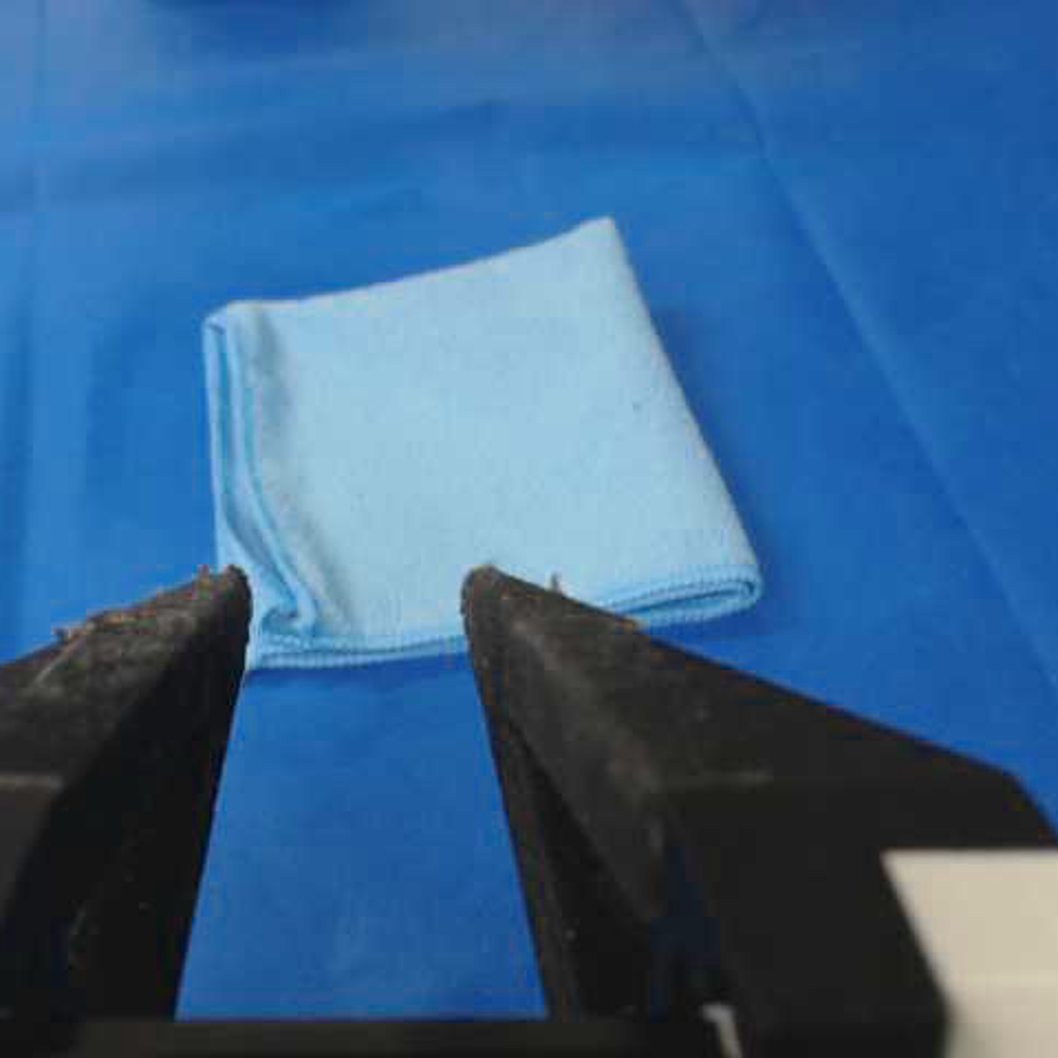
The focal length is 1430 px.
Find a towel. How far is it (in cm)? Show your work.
Location: (428, 428)
Edge pixels: (217, 518), (688, 410)
Size in pixels = sqrt((688 - 217)^2 + (518 - 410)^2) = 483 px
Real size: about 14.0 cm
Distance = focal length * real size / size in pixels = 1430 * 14.0 / 483 = 41.4 cm
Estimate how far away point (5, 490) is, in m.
0.44
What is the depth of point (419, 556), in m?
0.40
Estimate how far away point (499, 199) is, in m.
0.54
